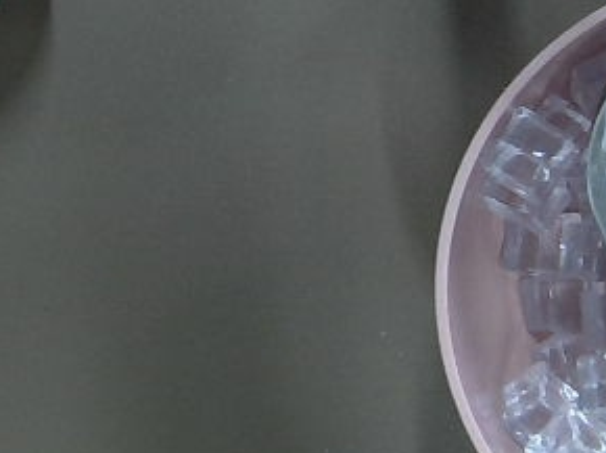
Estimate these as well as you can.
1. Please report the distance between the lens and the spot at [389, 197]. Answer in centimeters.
39.4
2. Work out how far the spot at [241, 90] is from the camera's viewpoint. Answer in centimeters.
39.7
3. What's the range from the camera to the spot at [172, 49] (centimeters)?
39.8
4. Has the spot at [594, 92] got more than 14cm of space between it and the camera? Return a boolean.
true
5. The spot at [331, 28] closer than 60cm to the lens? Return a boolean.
true
